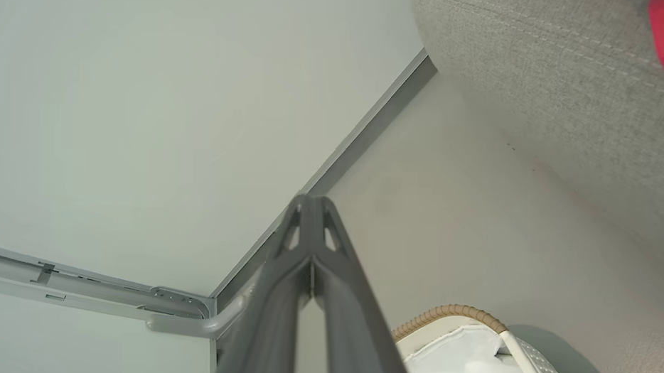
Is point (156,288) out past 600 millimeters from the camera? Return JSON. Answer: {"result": true}
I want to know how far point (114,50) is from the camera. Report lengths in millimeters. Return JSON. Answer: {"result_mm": 500}
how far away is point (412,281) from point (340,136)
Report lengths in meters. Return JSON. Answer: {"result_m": 0.315}
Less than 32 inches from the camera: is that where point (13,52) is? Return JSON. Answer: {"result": true}
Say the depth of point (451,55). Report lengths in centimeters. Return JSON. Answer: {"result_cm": 29.6}
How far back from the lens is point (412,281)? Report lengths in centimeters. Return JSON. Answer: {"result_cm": 56.2}
